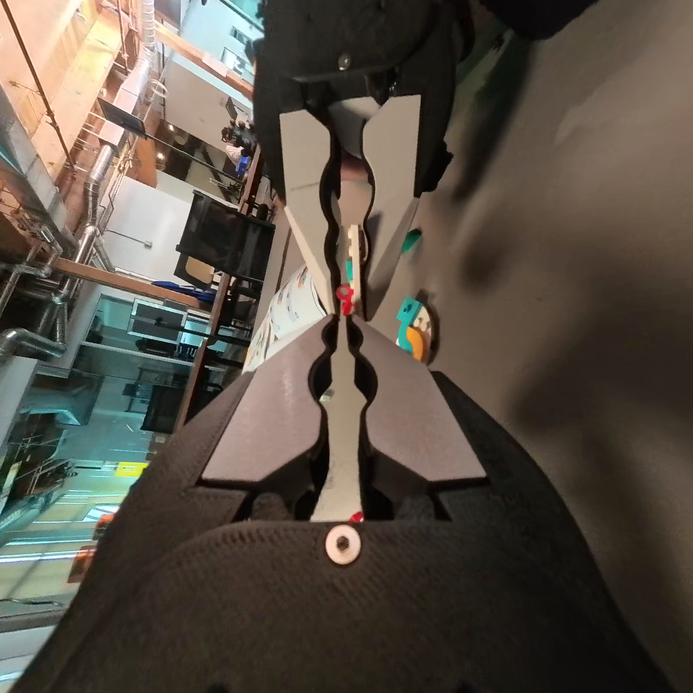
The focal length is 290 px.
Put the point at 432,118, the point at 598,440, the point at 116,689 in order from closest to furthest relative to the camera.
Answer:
the point at 116,689, the point at 598,440, the point at 432,118

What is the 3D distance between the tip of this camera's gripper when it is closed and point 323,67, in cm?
11.1

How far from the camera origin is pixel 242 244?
2.10 meters

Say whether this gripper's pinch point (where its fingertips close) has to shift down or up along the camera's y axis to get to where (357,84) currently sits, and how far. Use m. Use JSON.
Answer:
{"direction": "up", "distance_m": 0.107}

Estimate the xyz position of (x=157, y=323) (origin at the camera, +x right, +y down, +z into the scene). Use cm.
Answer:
(-122.8, -14.7, 189.3)

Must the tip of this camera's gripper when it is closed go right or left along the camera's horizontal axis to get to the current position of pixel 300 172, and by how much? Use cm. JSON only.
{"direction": "left", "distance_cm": 2.3}

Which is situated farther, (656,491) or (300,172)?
(300,172)

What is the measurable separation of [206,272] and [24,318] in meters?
3.65

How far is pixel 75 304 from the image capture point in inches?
196.65

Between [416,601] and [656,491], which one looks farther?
[656,491]

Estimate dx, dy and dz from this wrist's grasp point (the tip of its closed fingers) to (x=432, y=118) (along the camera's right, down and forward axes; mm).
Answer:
(37, -85, -25)

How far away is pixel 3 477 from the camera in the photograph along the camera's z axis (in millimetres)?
4285

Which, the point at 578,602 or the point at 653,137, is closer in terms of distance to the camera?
the point at 578,602

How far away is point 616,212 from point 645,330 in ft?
0.15

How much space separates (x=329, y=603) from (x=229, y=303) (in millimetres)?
2521

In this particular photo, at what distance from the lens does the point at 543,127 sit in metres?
0.14

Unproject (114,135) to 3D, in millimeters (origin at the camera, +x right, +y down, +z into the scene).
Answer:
(-3878, -3522, 4862)

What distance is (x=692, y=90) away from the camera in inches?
3.81

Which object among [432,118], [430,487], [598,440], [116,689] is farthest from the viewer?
[432,118]

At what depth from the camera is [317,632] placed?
4.1 cm

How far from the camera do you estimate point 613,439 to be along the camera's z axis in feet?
0.30

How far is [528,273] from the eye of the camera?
131 mm

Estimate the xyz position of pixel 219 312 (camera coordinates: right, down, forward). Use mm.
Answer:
(-995, -270, 2280)

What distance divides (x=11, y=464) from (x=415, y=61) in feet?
22.58

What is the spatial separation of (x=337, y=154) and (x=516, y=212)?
0.09 metres

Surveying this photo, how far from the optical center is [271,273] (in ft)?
2.19

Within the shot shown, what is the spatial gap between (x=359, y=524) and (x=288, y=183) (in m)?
0.15
